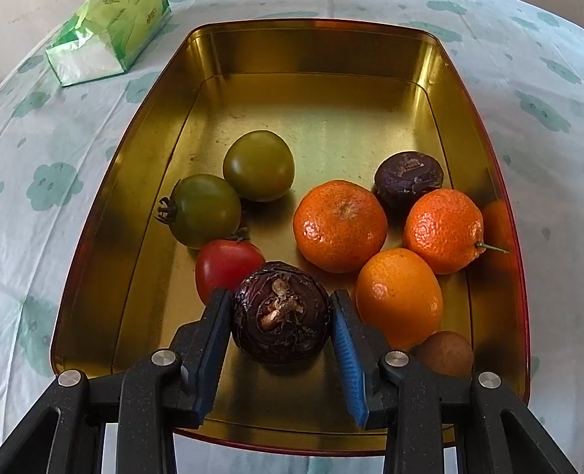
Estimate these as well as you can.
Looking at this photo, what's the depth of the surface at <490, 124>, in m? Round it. About 0.20 meters from the camera.
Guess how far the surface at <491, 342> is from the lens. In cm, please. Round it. It's about 12 centimeters away.
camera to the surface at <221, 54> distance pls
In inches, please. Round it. It's roughly 8 inches from the lens.
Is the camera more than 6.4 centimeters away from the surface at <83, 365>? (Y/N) Y
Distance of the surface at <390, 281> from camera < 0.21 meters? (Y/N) Y
